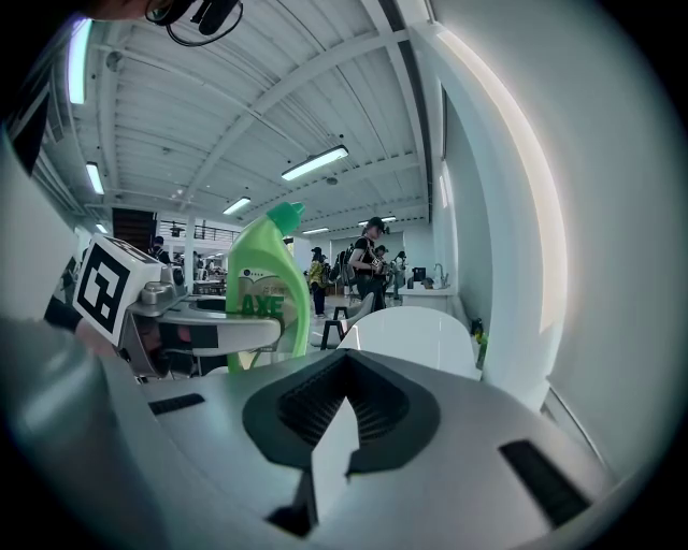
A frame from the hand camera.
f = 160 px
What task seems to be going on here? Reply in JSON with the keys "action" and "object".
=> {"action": "holding or moving with a gripper", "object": "green cleaner bottle"}
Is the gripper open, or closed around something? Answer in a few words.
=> closed around a bottle
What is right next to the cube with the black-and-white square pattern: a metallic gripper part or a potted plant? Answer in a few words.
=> a metallic gripper part
Which has the larger distance to the camera, the spot seen at 267,291 or the spot at 396,210?
=> The spot at 396,210.
